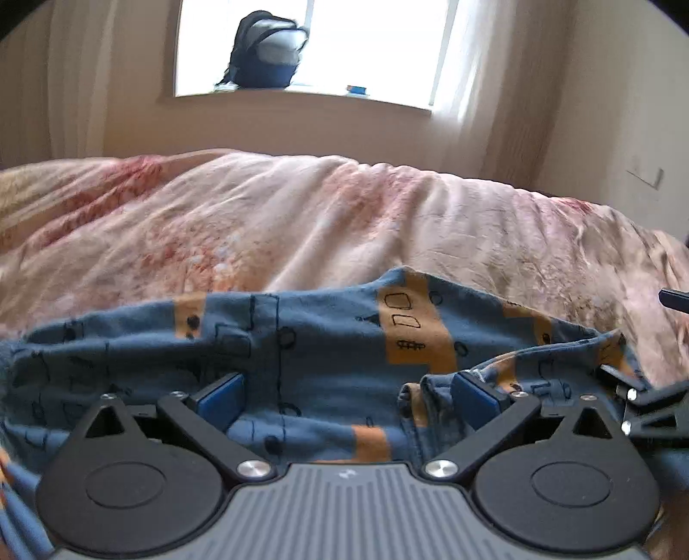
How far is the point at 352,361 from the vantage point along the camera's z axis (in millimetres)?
166

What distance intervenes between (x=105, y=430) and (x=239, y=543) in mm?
63

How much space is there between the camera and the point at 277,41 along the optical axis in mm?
1094

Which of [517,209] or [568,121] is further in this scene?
[568,121]

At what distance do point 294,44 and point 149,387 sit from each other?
161.4 cm

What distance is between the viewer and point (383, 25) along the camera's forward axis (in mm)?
1411

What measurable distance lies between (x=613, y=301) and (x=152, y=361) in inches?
15.43

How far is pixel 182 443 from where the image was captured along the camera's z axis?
72 mm

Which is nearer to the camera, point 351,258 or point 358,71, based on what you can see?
point 351,258

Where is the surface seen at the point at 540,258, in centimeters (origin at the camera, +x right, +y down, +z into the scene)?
(18.8, -3.9, 27.2)

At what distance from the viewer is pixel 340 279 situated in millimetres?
206

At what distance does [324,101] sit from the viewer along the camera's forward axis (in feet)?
4.162

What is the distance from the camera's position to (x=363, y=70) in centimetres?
160.3

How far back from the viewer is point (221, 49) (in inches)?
46.29

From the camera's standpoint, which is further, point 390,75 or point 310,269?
point 390,75

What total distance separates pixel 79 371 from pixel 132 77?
1.588 meters

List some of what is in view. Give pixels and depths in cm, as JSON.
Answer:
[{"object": "blue pants", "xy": [327, 345], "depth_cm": 16.6}, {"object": "bed", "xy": [301, 224], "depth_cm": 24.3}]

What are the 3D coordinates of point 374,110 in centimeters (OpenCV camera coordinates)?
(12.3, -87.8, 131.7)
